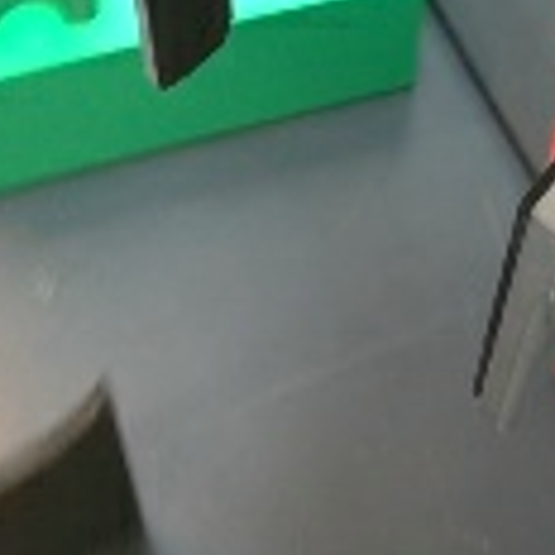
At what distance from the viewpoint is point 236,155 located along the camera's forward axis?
374mm

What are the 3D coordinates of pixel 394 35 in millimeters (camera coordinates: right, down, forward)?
(58, -90, 375)

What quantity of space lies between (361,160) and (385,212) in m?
0.029

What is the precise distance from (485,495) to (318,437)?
0.221ft

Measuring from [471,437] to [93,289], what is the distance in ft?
0.558

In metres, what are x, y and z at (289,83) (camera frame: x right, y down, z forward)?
(0.006, -0.072, 0.374)

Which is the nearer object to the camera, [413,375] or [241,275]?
[413,375]

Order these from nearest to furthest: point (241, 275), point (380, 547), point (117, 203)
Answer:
point (380, 547)
point (241, 275)
point (117, 203)

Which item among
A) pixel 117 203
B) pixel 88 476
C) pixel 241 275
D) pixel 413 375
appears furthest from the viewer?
pixel 117 203

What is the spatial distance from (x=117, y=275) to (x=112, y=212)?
0.029 meters

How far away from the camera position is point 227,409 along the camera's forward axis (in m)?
0.304

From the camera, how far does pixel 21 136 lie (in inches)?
13.72

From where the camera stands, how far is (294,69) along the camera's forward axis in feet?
1.212

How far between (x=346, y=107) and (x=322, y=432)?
0.147 m

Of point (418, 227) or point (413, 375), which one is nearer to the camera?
point (413, 375)

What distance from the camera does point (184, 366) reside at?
31.4cm

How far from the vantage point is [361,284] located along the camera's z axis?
334 millimetres

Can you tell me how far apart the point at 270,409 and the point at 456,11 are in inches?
8.12

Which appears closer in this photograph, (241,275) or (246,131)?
(241,275)

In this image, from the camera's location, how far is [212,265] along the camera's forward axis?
0.341 metres

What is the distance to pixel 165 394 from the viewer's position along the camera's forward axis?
308 millimetres

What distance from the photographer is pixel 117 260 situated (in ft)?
1.122

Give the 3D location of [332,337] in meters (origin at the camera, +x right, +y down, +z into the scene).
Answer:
(0.024, 0.020, 0.321)
